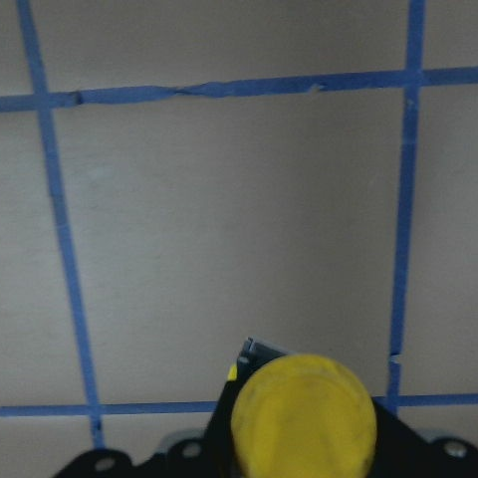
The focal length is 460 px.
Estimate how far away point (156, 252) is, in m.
0.333
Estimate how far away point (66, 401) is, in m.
0.375
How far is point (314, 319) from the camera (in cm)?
34.4
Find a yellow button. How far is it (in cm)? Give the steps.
Pixel: (303, 415)
Endpoints: (232, 416), (374, 416)
Span in the image = 374 − 232 = 142 px
Actual span ≈ 3.6 cm
Distance = focal length × actual span ÷ span in the image = 460 × 3.6 ÷ 142 = 11.7 cm
